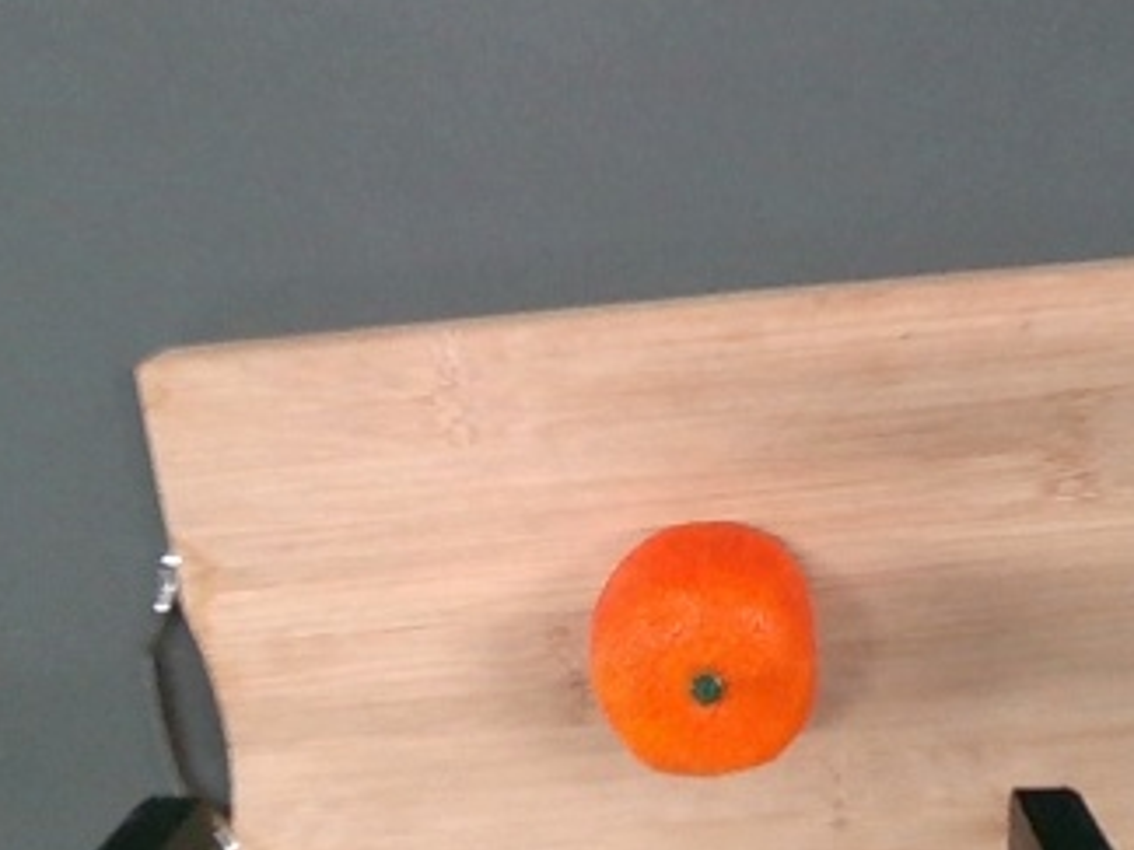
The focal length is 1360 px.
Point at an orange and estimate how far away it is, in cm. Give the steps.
Location: (701, 648)
Opposite edges: (703, 522), (703, 774)
Span in pixels = 774 - 522 = 252 px
Real span ≈ 7.1 cm
Distance = focal length · real span / span in pixels = 1360 · 7.1 / 252 = 38.3 cm
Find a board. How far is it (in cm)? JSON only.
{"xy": [418, 498], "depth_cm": 41.3}
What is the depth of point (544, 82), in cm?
39.2
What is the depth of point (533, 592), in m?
0.421
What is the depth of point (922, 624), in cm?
42.3
